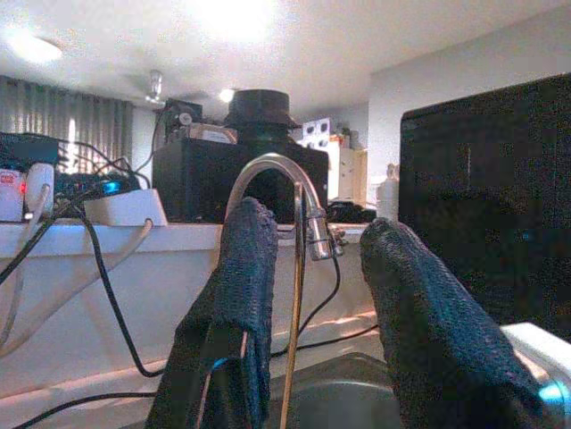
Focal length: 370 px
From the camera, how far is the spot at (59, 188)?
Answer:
About 44.8 cm.
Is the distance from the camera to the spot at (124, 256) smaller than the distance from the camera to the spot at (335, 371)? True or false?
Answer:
True.
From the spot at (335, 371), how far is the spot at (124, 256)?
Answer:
About 38.5 cm.
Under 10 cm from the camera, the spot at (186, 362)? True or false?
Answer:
True.
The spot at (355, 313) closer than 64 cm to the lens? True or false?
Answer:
False.
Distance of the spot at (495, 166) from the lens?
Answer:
About 50.9 cm.
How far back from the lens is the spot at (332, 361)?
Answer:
About 64.0 cm.
